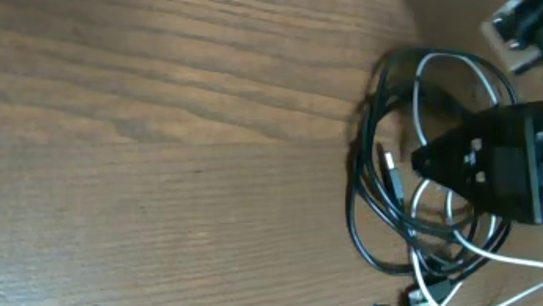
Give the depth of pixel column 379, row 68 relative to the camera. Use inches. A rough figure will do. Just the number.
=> 15
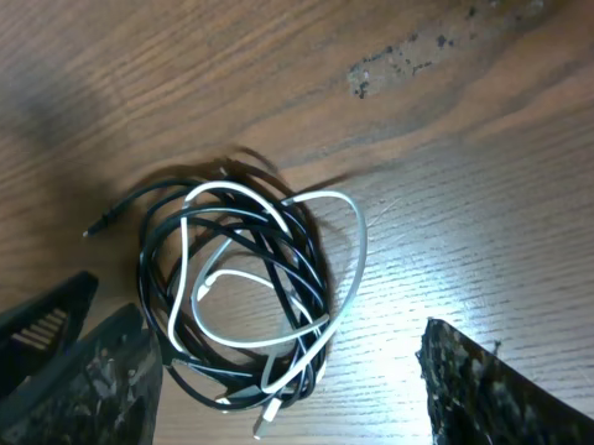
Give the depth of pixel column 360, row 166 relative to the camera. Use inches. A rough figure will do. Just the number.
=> 8
